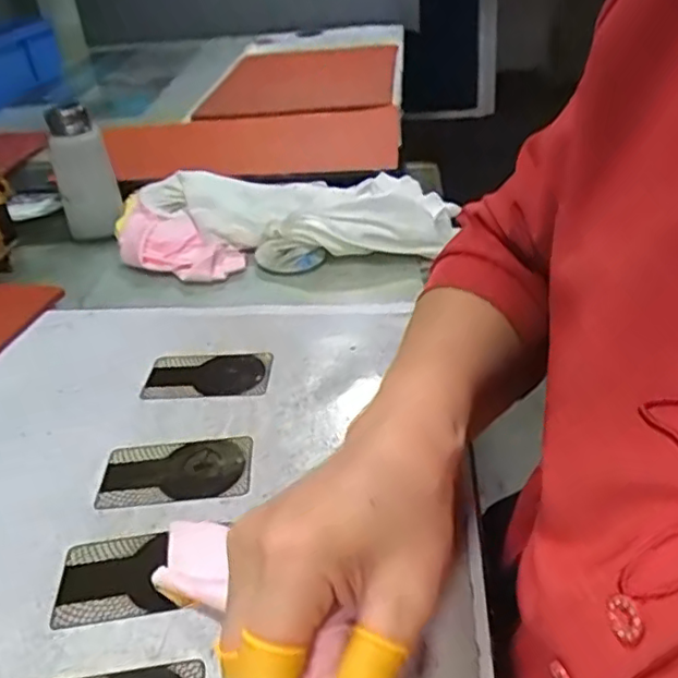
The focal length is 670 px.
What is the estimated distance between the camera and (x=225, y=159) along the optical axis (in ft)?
3.371

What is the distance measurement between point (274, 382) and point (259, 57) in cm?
101.0

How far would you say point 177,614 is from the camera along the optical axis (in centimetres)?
31.3

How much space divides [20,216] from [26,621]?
0.585 metres

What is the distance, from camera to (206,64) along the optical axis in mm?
1284

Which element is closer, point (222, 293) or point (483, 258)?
point (483, 258)

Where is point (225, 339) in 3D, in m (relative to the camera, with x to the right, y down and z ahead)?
(-0.087, 0.000, 0.512)

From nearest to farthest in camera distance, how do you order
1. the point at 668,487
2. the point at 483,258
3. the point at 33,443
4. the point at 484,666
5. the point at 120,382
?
the point at 668,487
the point at 484,666
the point at 483,258
the point at 33,443
the point at 120,382

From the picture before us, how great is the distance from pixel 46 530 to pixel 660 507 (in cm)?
31.0

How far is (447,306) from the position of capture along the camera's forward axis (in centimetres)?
32.7

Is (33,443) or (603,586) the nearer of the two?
(603,586)

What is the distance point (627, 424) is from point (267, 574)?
4.52 inches

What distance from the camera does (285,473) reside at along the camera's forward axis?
1.268 ft

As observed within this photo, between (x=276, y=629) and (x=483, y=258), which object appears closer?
(x=276, y=629)

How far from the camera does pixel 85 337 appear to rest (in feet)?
1.766

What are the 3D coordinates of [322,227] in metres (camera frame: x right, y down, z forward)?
(-0.015, -0.098, 0.589)

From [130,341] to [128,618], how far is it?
0.255 m

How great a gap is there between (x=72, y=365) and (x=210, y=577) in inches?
9.79

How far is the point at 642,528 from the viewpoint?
19.1 centimetres

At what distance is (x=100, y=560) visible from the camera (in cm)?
34.6

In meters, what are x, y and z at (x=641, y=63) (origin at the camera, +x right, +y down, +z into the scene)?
(0.099, -0.091, 0.221)

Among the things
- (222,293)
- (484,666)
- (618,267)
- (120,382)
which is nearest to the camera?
(618,267)

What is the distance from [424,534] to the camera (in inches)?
8.44
